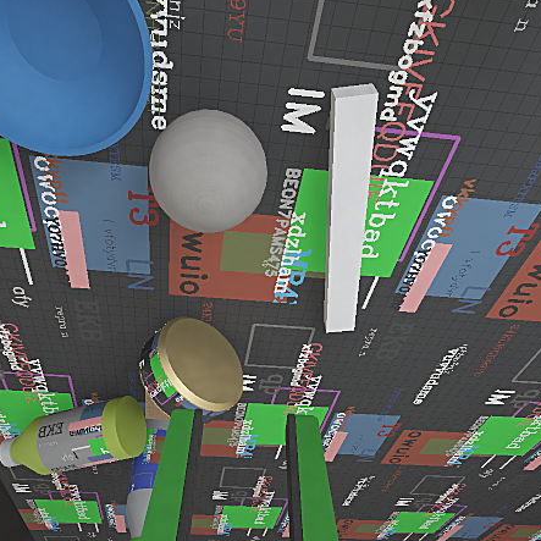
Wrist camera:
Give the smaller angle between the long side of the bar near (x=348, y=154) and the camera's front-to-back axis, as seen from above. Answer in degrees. 1 degree
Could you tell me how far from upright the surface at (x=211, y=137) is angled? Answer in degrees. 29 degrees
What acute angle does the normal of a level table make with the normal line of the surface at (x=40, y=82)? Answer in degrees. 34 degrees
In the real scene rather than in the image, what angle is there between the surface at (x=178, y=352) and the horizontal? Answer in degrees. 90 degrees
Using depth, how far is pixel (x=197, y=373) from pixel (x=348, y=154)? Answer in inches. 7 inches
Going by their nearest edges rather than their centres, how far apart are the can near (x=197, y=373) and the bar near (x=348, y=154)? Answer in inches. 3 inches
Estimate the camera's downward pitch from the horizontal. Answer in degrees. 49 degrees
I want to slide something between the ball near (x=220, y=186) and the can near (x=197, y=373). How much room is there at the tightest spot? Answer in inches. 4 inches
